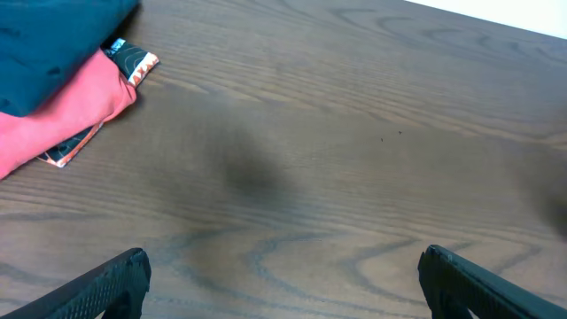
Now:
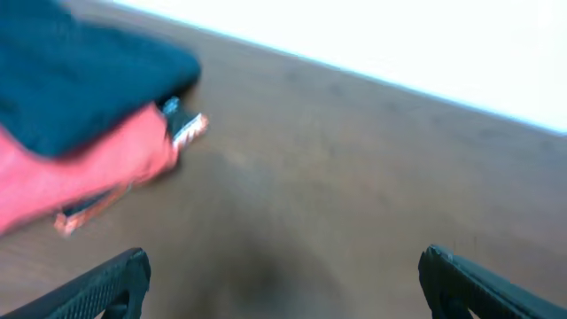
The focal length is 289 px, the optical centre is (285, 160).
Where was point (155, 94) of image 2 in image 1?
[101, 36]
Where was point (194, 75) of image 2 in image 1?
[134, 4]
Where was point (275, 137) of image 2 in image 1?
[225, 61]
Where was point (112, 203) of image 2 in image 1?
[90, 140]
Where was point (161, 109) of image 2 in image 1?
[110, 47]
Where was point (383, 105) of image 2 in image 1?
[329, 13]
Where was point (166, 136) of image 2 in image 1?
[121, 78]
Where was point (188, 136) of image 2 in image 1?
[141, 70]
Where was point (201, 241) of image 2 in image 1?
[171, 161]
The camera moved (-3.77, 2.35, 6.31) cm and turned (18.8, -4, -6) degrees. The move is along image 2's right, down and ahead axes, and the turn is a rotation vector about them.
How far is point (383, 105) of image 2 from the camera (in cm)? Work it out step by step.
Same point in image 1: (329, 13)
Lens distortion: small
With the camera's turn undone = (329, 13) rotated by (-18.8, 4, 6) degrees = (354, 123)
Parallax in x = 354 - 383 = -29 px
Pixels from centre = 354 - 285 = 69 px
Depth = (focal length * move right - pixels from centre * move ahead) / parallax = (289 * (-3.77) - 69 * 6.31) / (-29) = (-1089.53 - 435.39) / (-29) = -1524.92 / (-29) = 52.6 cm
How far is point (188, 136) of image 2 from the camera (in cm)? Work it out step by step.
Same point in image 1: (141, 70)
Lens distortion: small
With the camera's turn undone = (141, 70) rotated by (-18.8, 4, 6) degrees = (177, 156)
Parallax in y = 156 - 136 = 20 px
Pixels from centre = 156 - 160 = -4 px
Depth = (focal length * move down - pixels from centre * move ahead) / parallax = (289 * 2.35 - (-4) * 6.31) / 20 = (679.15 - (-25.24)) / 20 = 704.39 / 20 = 35.2 cm
